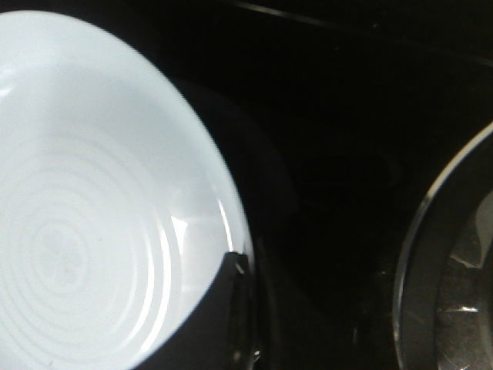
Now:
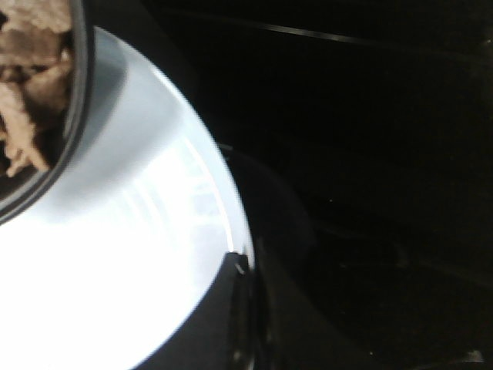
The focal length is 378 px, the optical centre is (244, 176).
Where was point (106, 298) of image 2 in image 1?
out of view
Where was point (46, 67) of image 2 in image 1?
out of view
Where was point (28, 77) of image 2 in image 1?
out of view
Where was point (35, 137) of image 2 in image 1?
out of view
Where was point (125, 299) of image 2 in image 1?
out of view
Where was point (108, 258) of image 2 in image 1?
out of view
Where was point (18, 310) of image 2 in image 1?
out of view
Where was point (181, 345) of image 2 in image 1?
on the gripper
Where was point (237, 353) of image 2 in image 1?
on the gripper
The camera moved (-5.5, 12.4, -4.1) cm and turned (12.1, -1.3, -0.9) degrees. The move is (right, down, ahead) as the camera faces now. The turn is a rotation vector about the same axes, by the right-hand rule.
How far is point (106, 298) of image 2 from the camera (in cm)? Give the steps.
Match in image 1: out of view, so can't triangulate
Estimated depth ≈ 15.8 cm
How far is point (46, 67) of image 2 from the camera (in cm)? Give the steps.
Match in image 1: out of view, so can't triangulate
Estimated depth ≈ 11.9 cm
